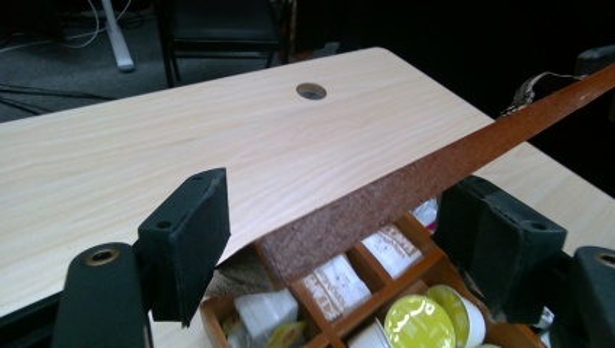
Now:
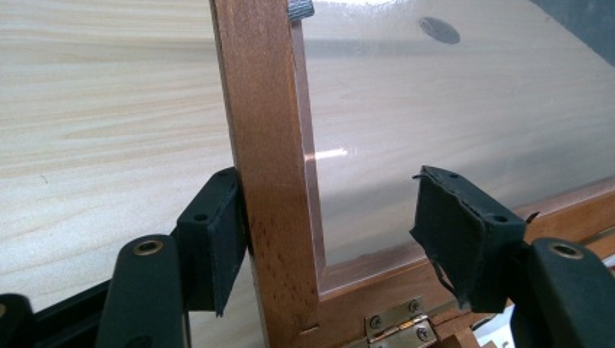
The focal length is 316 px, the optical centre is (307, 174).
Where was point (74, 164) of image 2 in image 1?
[83, 236]
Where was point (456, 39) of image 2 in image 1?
[324, 95]
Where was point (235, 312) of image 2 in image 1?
hidden
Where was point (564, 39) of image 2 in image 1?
[407, 74]
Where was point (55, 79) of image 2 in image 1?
[59, 189]
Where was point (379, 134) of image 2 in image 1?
[267, 175]
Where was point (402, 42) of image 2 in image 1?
[283, 108]
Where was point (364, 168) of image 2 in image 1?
[258, 198]
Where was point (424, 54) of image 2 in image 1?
[299, 112]
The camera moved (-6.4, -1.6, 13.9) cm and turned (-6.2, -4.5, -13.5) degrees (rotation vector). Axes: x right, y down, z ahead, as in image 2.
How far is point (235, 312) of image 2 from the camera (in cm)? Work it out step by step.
Match in image 1: hidden, so can't triangulate
Estimated depth ~ 14.1 cm
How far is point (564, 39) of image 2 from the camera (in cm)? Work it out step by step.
Match in image 1: (407, 74)
Lens distortion: small
Corrected for the turn = (407, 74) rotated by (6.2, 4.5, 13.5) degrees = (466, 63)
Disparity in x = 466 - 564 = -98 px
Pixels from centre = 466 - 307 = 159 px
Depth = (focal length * move right - pixels from centre * move ahead) / disparity = (316 * (-6.4) - 159 * 13.9) / (-98) = (-2022.4 - 2210.1) / (-98) = -4232.5 / (-98) = 43.2 cm
